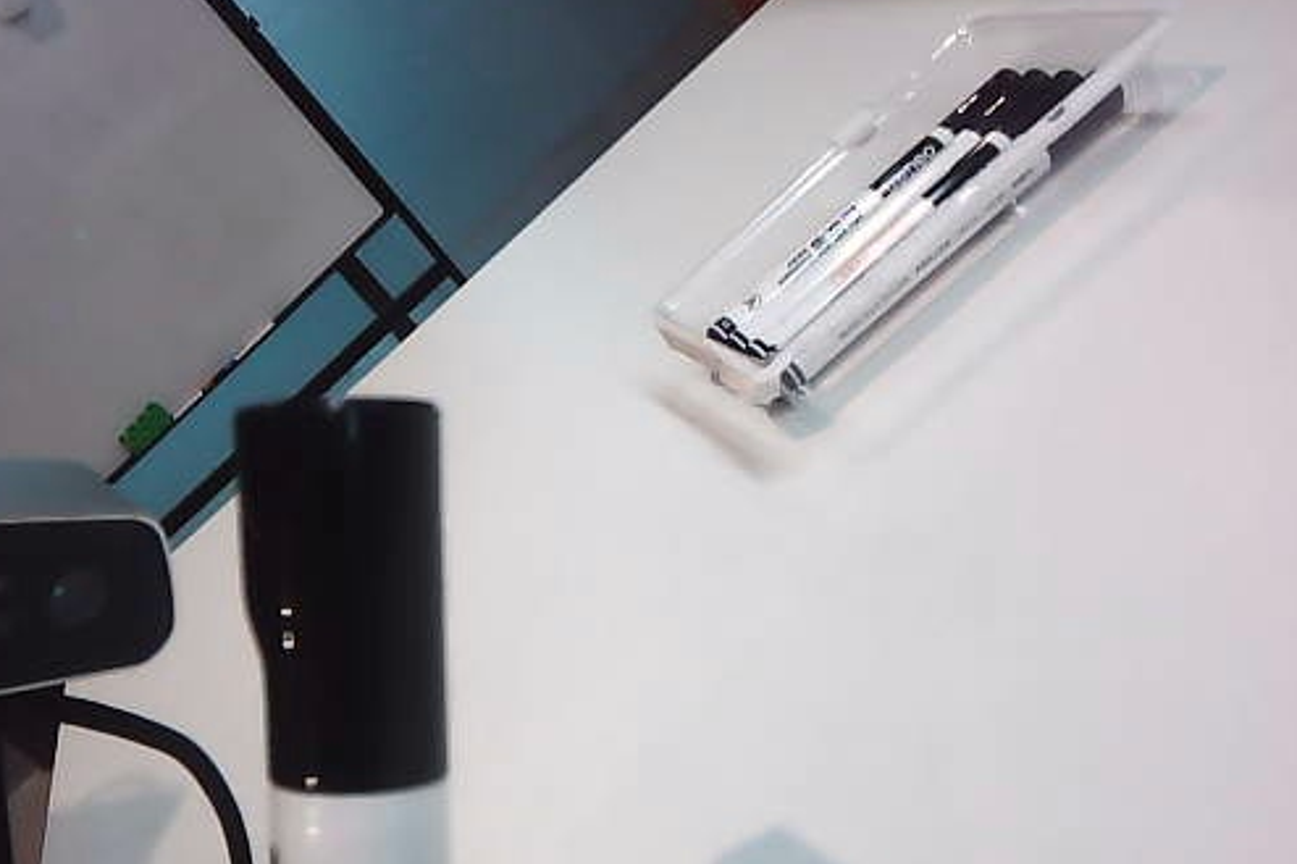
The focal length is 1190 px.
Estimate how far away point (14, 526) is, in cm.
14.5
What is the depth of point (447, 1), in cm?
267.0
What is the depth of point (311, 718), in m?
0.098
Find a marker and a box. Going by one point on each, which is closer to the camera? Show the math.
Marker: pixel (342, 818), depth ~ 9.7 cm
Box: pixel (928, 200), depth ~ 40.2 cm
Compare the depths: 9.7 < 40.2
Answer: marker
